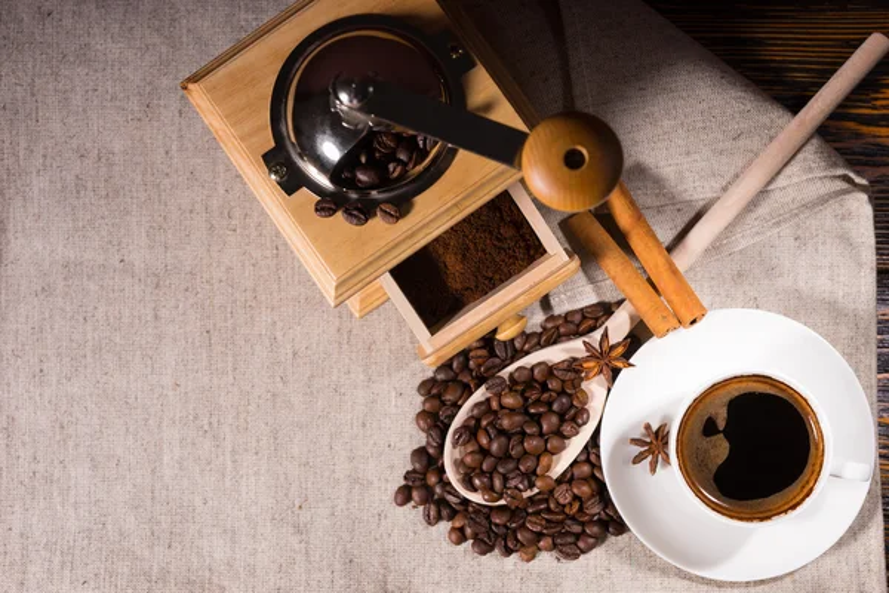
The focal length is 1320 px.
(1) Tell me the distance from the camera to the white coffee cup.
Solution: About 66.8 cm.
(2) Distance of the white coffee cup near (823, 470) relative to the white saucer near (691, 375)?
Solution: About 8.4 cm.
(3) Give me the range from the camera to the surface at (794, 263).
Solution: About 75.5 cm.
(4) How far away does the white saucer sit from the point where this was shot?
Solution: About 70.7 cm.
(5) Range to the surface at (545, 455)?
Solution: About 73.3 cm.
